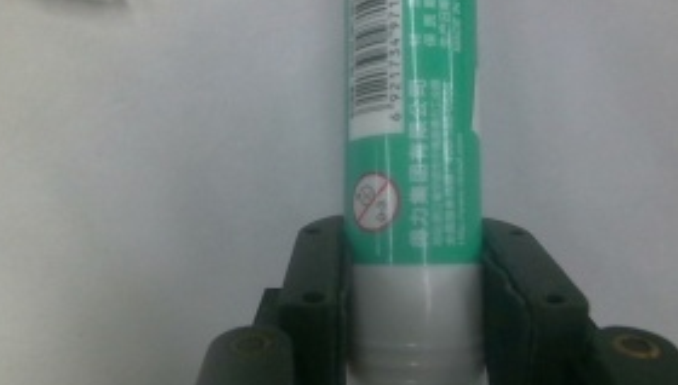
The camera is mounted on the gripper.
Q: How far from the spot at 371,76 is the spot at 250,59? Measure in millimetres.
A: 58
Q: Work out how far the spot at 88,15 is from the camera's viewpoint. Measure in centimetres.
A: 13.3
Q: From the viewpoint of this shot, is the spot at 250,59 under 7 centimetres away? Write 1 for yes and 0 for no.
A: 0
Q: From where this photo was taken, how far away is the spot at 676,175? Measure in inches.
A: 4.6
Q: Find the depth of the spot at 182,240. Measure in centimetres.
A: 12.5
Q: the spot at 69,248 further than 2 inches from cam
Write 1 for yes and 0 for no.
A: 1
